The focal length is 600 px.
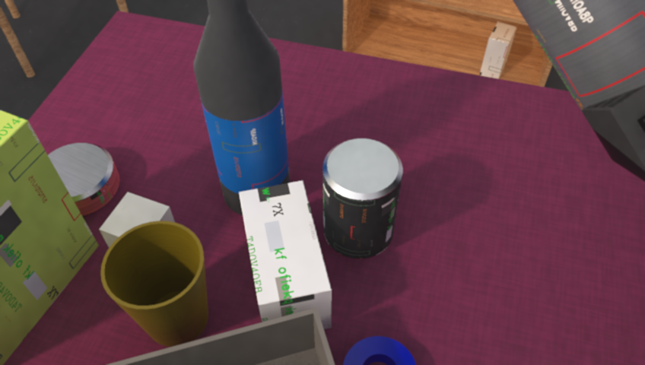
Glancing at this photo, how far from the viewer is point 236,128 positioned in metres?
0.541

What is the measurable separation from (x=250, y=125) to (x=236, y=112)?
2.1 cm

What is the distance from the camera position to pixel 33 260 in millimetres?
542

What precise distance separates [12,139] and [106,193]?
0.597 feet

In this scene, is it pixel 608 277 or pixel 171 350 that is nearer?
pixel 171 350

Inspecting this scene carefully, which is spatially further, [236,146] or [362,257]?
[362,257]

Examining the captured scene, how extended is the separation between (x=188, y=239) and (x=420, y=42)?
73.06 inches

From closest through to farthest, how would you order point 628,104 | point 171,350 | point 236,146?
point 628,104, point 171,350, point 236,146

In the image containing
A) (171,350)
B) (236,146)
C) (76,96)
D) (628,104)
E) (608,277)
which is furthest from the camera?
(76,96)

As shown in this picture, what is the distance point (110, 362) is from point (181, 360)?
0.099m

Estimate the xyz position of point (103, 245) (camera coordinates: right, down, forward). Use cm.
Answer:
(-23.1, 6.7, 63.0)

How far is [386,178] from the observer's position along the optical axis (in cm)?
54.2

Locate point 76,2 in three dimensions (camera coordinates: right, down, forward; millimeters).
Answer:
(-993, -726, 2418)

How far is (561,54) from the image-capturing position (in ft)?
1.136

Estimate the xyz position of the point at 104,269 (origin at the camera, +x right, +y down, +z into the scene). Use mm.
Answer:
(-180, 72, 494)

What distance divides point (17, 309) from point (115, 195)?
0.550 feet

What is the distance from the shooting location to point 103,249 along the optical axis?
62.8 centimetres

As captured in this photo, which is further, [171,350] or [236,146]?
[236,146]

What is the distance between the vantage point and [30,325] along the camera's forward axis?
0.569m

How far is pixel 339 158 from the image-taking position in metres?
0.557

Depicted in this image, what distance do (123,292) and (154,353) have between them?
2.87 inches

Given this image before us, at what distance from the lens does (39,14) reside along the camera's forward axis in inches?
93.46

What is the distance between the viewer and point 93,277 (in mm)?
608
